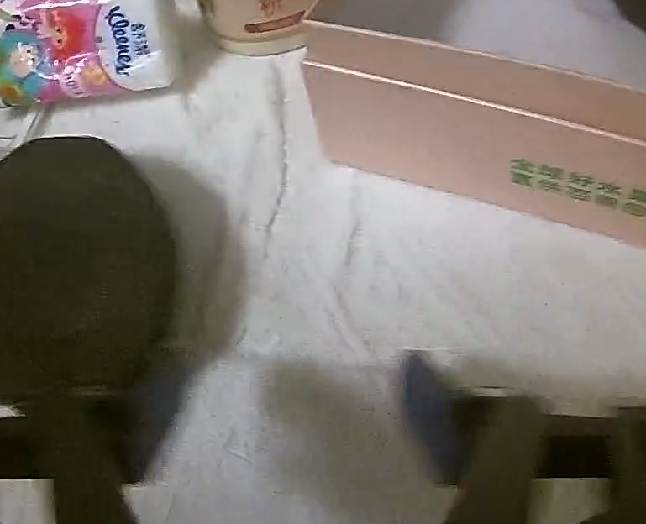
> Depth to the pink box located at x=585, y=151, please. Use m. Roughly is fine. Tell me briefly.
0.18 m.
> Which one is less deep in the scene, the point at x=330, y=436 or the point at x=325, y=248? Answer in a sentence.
The point at x=330, y=436 is closer to the camera.
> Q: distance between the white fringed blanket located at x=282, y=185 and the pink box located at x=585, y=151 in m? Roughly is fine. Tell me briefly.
Straight line: 0.12 m.
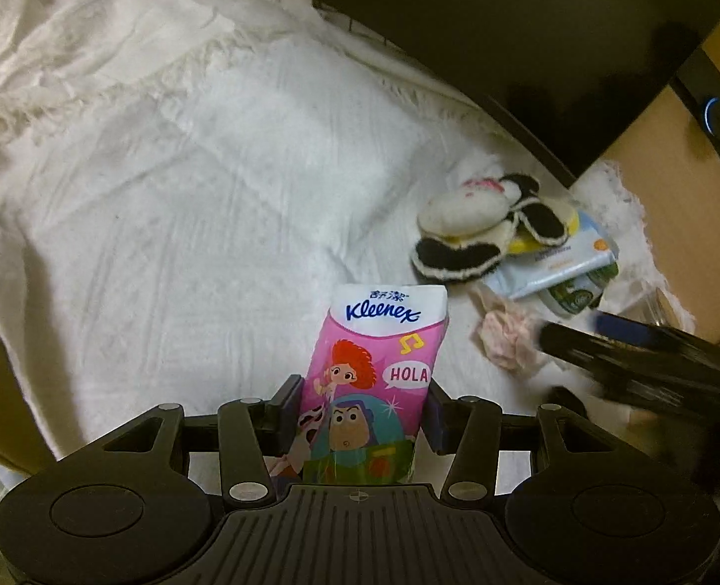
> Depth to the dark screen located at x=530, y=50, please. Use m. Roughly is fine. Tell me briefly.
0.30 m.
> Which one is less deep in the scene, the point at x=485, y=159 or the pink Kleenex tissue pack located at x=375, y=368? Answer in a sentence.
The pink Kleenex tissue pack located at x=375, y=368 is closer to the camera.
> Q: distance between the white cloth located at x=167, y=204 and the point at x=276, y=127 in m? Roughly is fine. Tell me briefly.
Straight line: 0.10 m.
